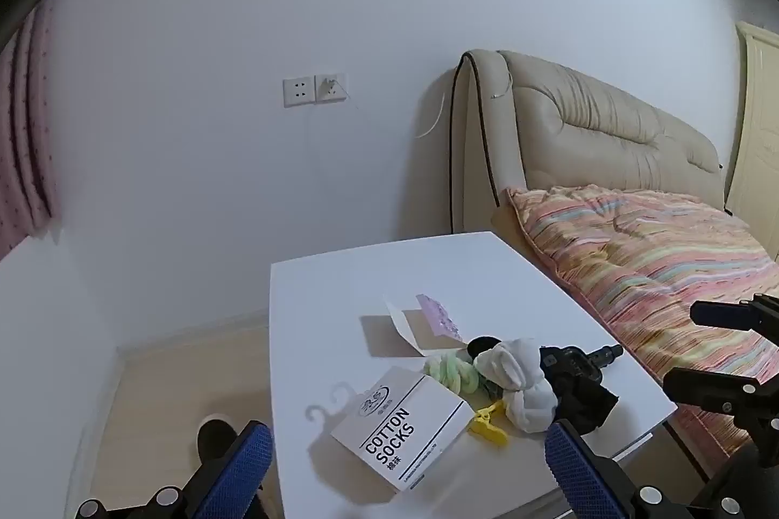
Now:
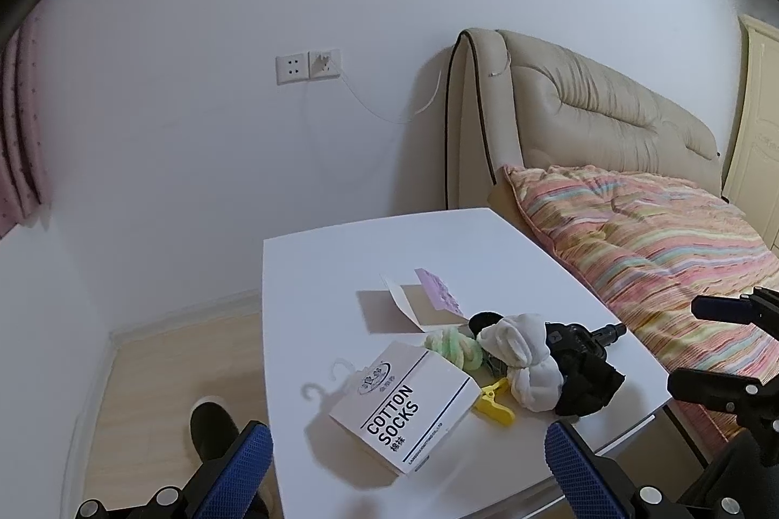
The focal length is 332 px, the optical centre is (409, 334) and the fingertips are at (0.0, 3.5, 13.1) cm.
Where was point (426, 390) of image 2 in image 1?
[421, 413]
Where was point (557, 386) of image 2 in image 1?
[551, 408]
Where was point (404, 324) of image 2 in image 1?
[404, 348]
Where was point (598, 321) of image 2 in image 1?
[596, 342]
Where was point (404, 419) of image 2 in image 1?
[400, 440]
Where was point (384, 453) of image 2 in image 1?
[382, 471]
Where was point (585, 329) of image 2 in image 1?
[581, 351]
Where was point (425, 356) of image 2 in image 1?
[421, 380]
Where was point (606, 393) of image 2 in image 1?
[598, 414]
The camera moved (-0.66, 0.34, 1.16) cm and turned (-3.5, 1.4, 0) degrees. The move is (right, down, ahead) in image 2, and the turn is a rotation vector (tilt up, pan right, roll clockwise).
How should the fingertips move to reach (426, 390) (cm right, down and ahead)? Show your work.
In image 1: (421, 413)
Lens distortion: small
Corrected for the turn = (421, 413) rotated by (3.5, -1.4, 0) degrees = (413, 392)
Disparity in x = 413 − 426 = -13 px
Pixels from centre = 413 − 409 = 4 px
Depth = (focal length × move right − pixels from centre × move ahead) / disparity = (332 × (-0.66) − 4 × 1.16) / (-13) = (-219.12 − 4.64) / (-13) = -223.76 / (-13) = 17.2 cm
Right of the camera = (x − centre x) × depth / focal length = (426 − 409) × 17.2 / 332 = 0.9 cm
Down from the camera = (y − centre y) × depth / focal length = (390 − 334) × 17.2 / 332 = 2.9 cm
Offset = (right, down, depth) − fingertips = (0.9, 2.9, 17.2) − (0.0, 3.5, 13.1) = (0.9, -0.6, 4.1) cm
If I closed now, would that point be between the fingertips? no
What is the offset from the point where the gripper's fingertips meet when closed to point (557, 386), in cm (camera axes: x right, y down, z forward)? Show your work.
In image 1: (551, 408)
Lens distortion: small
Corrected for the turn = (551, 408) rotated by (3.5, -1.4, 0) degrees = (540, 386)
Disparity in x = 540 − 557 = -17 px
Pixels from centre = 540 − 409 = 131 px
Depth = (focal length × move right − pixels from centre × move ahead) / disparity = (332 × (-0.66) − 131 × 1.16) / (-17) = (-219.12 − 151.96) / (-17) = -371.08 / (-17) = 21.8 cm
Right of the camera ≈ 10.6 cm
Down from the camera ≈ 3.8 cm
Offset = (right, down, depth) − fingertips = (10.6, 3.8, 21.8) − (0.0, 3.5, 13.1) = (10.6, 0.3, 8.7) cm
If I closed now, would that point be between the fingertips? no
